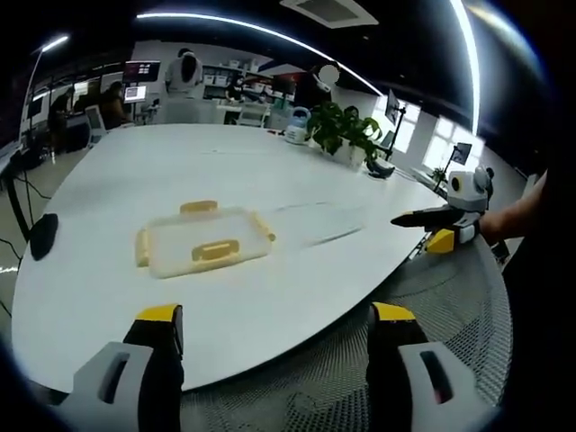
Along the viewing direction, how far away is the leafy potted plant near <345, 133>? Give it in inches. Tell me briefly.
Approximately 30 inches.
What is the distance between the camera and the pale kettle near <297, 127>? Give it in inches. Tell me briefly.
The pale kettle near <297, 127> sits about 38 inches away.
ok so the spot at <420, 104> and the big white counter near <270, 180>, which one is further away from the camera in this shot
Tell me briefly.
The spot at <420, 104> sits farther back.
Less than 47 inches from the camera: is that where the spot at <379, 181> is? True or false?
True
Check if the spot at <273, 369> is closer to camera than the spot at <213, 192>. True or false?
True
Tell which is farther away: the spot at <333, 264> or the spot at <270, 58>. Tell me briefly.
Farther: the spot at <270, 58>
